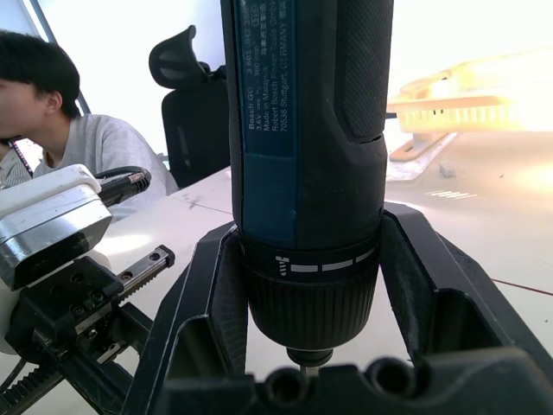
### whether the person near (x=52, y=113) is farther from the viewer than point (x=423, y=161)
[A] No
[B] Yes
[B]

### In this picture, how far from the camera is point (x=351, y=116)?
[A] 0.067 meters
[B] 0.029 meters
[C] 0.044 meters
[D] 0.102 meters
[A]

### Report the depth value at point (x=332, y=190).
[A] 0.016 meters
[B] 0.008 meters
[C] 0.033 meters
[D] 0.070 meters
[D]

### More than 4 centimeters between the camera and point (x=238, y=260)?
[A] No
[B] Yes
[B]

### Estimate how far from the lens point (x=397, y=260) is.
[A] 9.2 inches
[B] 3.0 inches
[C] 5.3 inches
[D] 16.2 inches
[B]

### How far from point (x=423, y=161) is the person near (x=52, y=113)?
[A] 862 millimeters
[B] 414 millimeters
[A]

